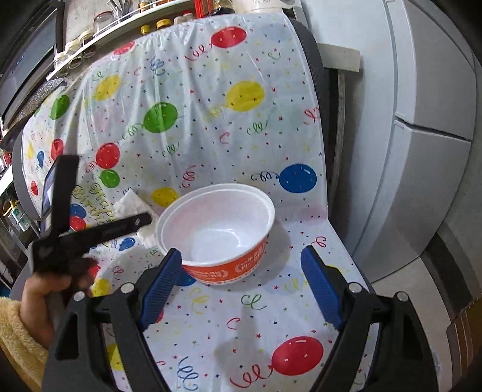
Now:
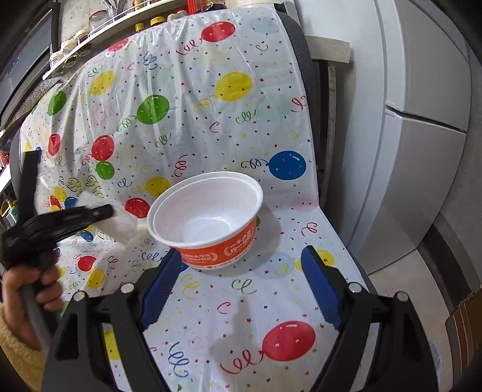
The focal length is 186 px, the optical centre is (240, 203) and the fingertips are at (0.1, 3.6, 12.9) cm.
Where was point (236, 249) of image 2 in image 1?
[246, 266]
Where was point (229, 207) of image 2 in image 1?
[239, 221]
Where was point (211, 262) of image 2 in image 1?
[221, 278]
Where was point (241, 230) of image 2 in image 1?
[253, 248]
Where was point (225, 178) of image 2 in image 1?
[234, 191]
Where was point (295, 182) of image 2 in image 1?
[305, 195]
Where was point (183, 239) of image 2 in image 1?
[192, 254]
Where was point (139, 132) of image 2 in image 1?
[146, 141]
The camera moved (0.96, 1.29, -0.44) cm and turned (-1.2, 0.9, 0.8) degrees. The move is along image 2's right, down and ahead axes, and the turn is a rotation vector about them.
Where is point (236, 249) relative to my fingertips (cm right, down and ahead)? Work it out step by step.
Match in image 1: (246, 266)
Lens distortion: small
Without the rotation = (246, 266) rotated by (1.2, -0.9, -0.8) degrees = (244, 262)
Shift in y = 262 - 249 = 13 px
Pixels from centre = 262 - 203 = 59 px
Depth = (focal length × move down - pixels from centre × move ahead) / shift = (186 × 1.29 - 59 × (-0.44)) / 13 = (239.94 - (-25.96)) / 13 = 265.9 / 13 = 20.5 cm
Right of the camera = (x - centre x) × depth / focal length = (236 - 240) × 20.5 / 186 = -0.4 cm
Down from the camera = (y - centre y) × depth / focal length = (249 - 203) × 20.5 / 186 = 5.1 cm
From the fingertips = (right, down, depth) - fingertips = (-0.4, 5.1, 20.5) - (0.1, 3.6, 12.9) = (-0.5, 1.5, 7.6) cm
Is that point where the fingertips would close? no
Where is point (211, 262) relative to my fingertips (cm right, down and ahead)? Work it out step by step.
Match in image 1: (221, 278)
Lens distortion: too large to triangulate
Depth ≈ 19.4 cm
Right of the camera ≈ -3.2 cm
Down from the camera ≈ 6.4 cm
From the fingertips = (right, down, depth) - fingertips = (-3.2, 6.4, 19.4) - (0.1, 3.6, 12.9) = (-3.3, 2.8, 6.5) cm
Is that point where the fingertips would close? no
